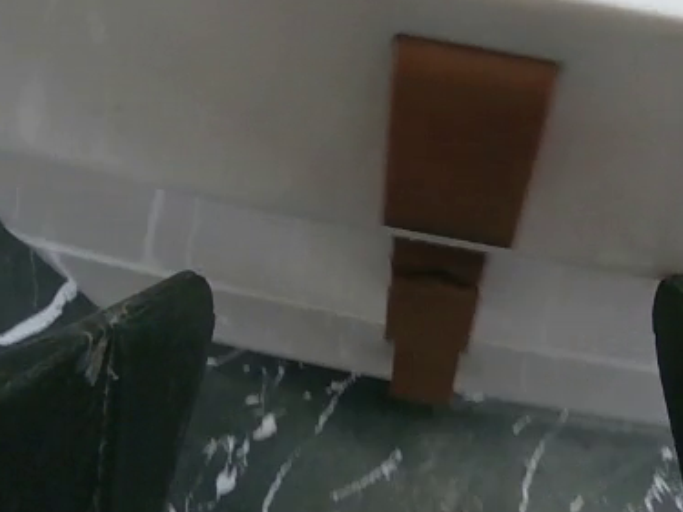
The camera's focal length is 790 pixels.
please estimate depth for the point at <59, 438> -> Roughly 10.2 cm from the viewpoint.
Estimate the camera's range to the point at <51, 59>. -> About 11.3 cm.
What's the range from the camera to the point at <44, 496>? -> About 9.9 cm.
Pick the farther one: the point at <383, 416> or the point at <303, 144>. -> It would be the point at <383, 416>.
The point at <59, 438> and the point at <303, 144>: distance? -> Close to 5.0 cm.
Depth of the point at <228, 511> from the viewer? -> The depth is 28.3 cm.
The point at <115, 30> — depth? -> Somewhere near 10.3 cm.
